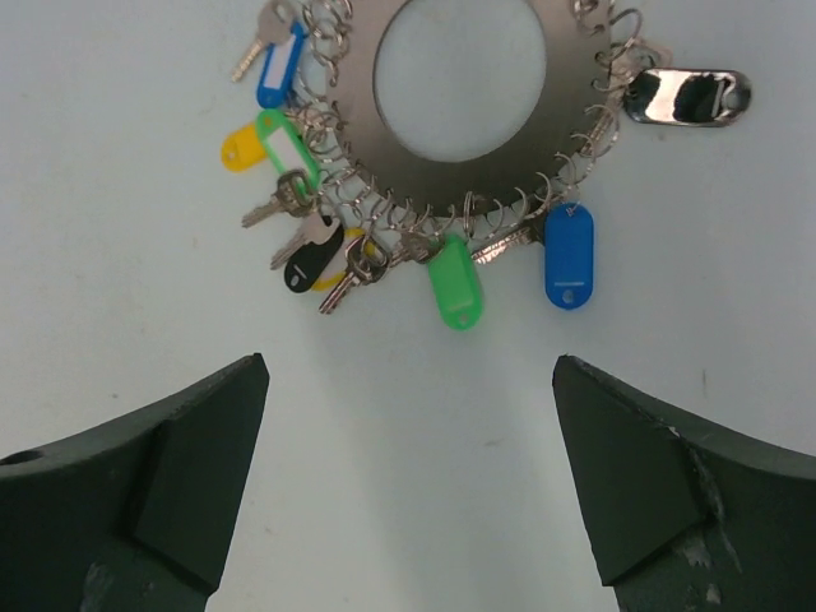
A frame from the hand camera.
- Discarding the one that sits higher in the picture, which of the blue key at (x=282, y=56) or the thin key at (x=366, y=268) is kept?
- The thin key.
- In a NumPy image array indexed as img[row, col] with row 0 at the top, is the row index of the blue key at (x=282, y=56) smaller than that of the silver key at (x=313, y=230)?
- Yes.
